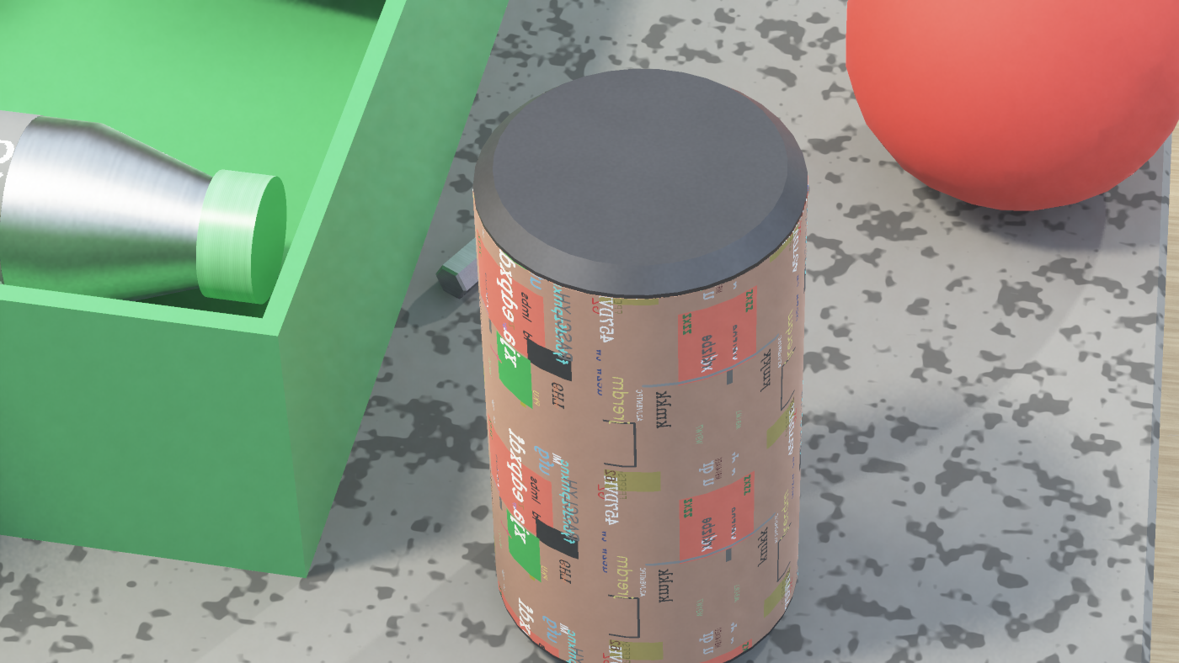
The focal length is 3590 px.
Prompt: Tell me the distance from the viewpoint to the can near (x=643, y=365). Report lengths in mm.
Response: 697 millimeters

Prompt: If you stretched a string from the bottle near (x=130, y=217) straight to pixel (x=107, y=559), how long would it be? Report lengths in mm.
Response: 80 millimeters

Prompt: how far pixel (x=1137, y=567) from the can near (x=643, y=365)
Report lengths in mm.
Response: 150 millimeters

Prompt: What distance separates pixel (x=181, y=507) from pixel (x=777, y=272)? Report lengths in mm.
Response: 161 millimeters

